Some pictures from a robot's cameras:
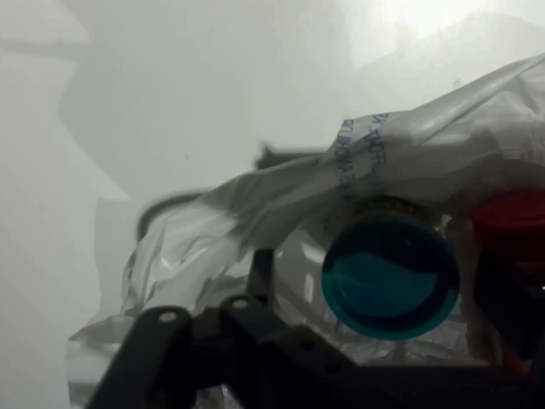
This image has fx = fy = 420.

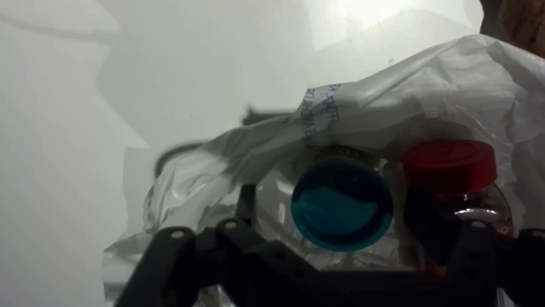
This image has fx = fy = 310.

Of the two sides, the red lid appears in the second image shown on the right.
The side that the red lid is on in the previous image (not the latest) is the right.
